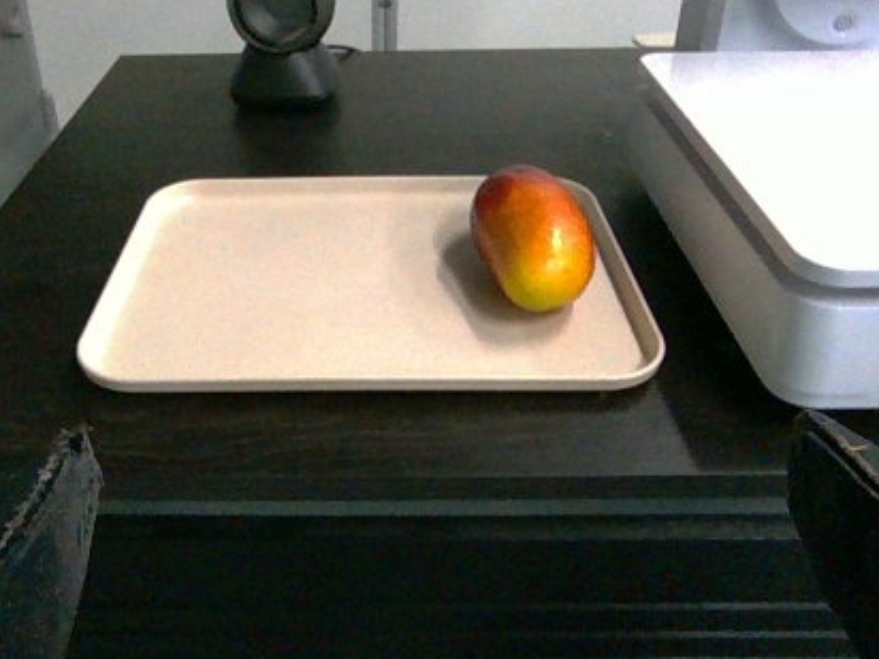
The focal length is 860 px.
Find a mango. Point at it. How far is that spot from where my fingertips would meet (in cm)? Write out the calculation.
Where the fingertips would meet: pixel (437, 441), depth ~ 10.0 cm
Mango: pixel (532, 239), depth ~ 45.7 cm
Forward = object depth - fingertip depth = 45.7 - 10.0 = 35.7 cm
Right of the fingertips ~ 8.1 cm
Down from the fingertips ~ -2.7 cm
Distance = sqrt(forward**2 + right**2 + down**2) = sqrt(35.7**2 + 8.1**2 + (-2.7)**2) = 36.7 cm
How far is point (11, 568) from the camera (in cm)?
7.8
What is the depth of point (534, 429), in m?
0.404
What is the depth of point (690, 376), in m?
0.431
